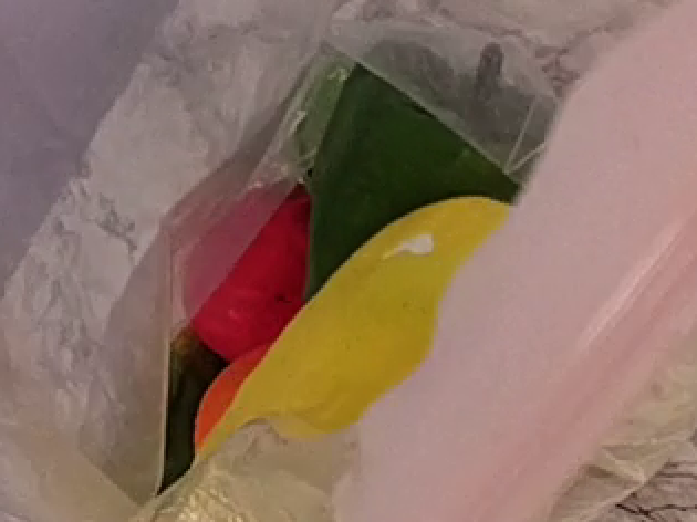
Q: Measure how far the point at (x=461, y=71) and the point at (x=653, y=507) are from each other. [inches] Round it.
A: 7 inches
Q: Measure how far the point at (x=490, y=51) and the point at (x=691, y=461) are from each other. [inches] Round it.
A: 7 inches
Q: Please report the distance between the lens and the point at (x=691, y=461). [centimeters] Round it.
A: 20 centimeters
